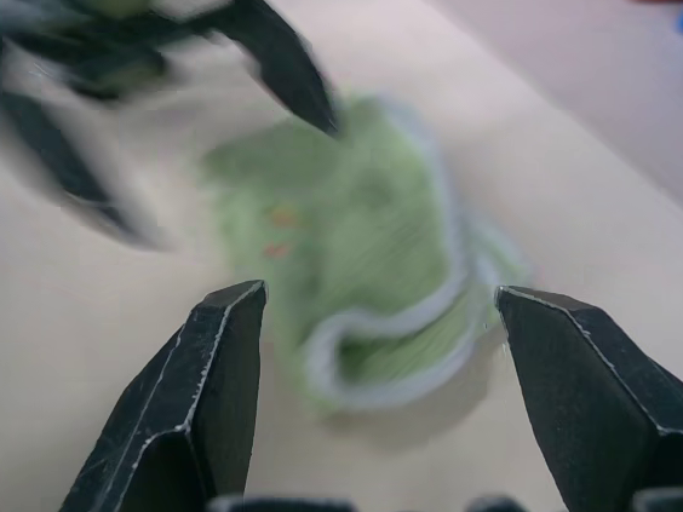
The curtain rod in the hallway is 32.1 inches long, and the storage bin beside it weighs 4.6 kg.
The spot at (250,226) and the spot at (399,278): distance in cm? A rough figure will do. Write numbers in words. Seven centimetres.
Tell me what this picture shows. A rumpled green cloth with a pale border lies on a light surface, with dark robot gripper fingers around it.
How far would I have to move to get from the towel located at (363,228) to the spot at (549,88) in a straight line in cm? A rough figure will do. Write numbers in words. Twenty-one centimetres.
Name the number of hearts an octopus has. An octopus has three hearts.
how far away is the towel located at (363,228) from the camera in this shot
[cm] A rough figure will do. Write numbers in words. Twenty-one centimetres.
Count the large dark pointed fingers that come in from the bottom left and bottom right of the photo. Two
Does the spot at (56,59) lie beyond 32 centimetres of the camera? (Y/N) N.
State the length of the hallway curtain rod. The hallway curtain rod is 32.1 inches long.
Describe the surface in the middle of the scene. It is a plain, pale beige surface that looks like a tabletop.
